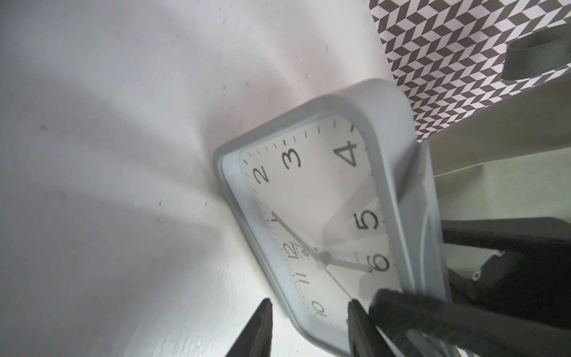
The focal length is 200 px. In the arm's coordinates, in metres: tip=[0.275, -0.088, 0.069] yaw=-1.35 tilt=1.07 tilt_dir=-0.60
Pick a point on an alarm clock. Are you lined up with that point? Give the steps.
Alarm clock: at (326, 179)
Going straight down, the gripper lands at: (295, 298)
Error right in the picture ≈ -0.005 m, ignoring height (the point only appears right of the landing spot because of the viewpoint)
Error up in the picture ≈ 0.051 m
Picture right, in the arm's axes = (cos(yaw), sin(yaw)) = (cos(-1.35), sin(-1.35)) = (0.219, -0.976)
Picture up, in the arm's axes = (-sin(yaw), cos(yaw)) = (0.976, 0.219)
Move = error right × picture right + error up × picture up = -0.005 × (0.219, -0.976) + 0.051 × (0.976, 0.219) = (0.049, 0.016) m
New position = tip + move = (0.275, -0.088) + (0.049, 0.016) = (0.324, -0.072) m
Length of the move = √(0.049² + 0.016²) = 0.052 m
Lined up (within 0.02 m)? 0.052 ≥ 0.02, so no
